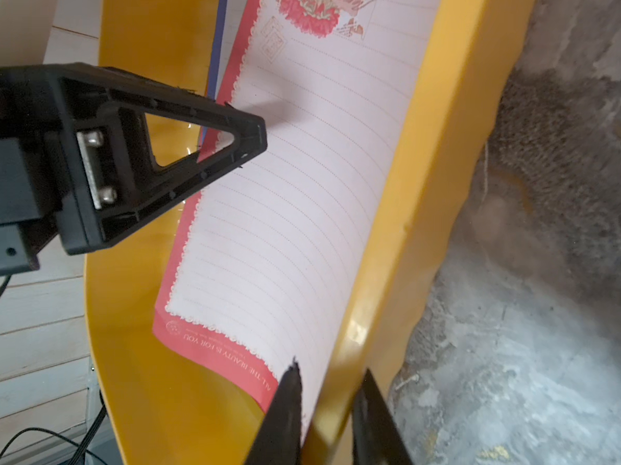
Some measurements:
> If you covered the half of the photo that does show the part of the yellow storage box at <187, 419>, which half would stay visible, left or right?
Right.
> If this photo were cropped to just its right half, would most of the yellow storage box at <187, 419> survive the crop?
No.
